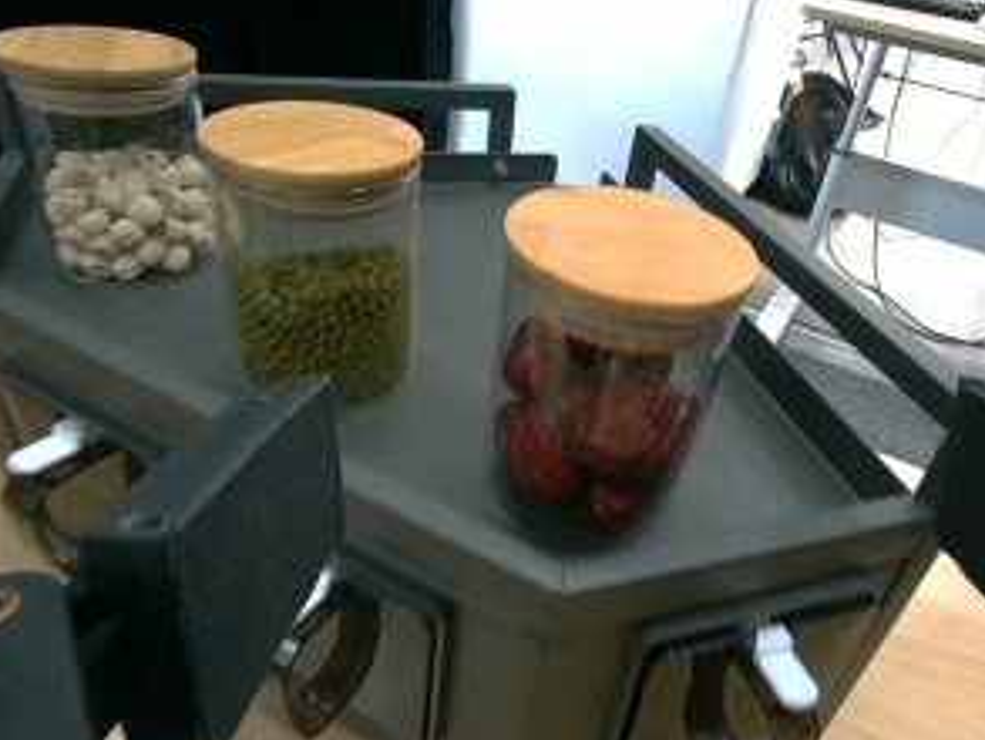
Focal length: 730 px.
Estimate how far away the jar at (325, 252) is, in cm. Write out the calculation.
Real span ~ 5.8 cm
Endpoints: (223, 252), (415, 252)
Apparent span = 415 - 223 = 192 px
Depth = focal length * real span / apparent span = 730 * 5.8 / 192 = 22.1 cm
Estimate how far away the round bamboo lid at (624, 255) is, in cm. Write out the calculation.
Real span ~ 6.2 cm
Endpoints: (508, 226), (750, 286)
Apparent span = sqrt((750 - 508)**2 + (286 - 226)**2) = 249 px
Depth = focal length * real span / apparent span = 730 * 6.2 / 249 = 18.2 cm
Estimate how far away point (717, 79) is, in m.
1.645
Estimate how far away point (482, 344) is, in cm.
30.0
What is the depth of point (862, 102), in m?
1.595
